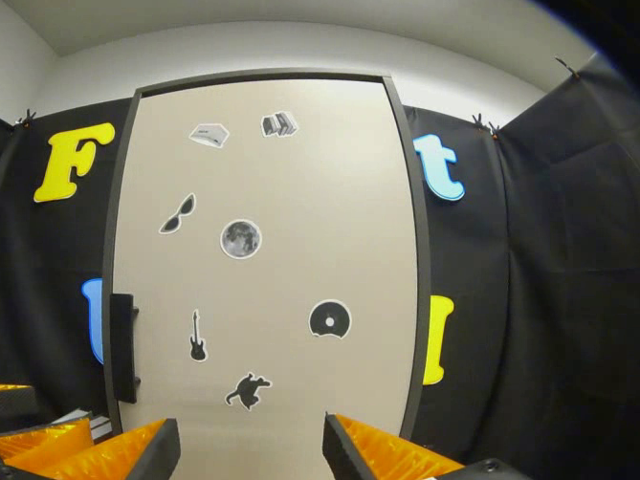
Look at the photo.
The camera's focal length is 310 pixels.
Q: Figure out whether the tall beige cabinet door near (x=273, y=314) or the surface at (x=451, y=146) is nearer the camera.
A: Pretty sure it's the tall beige cabinet door near (x=273, y=314).
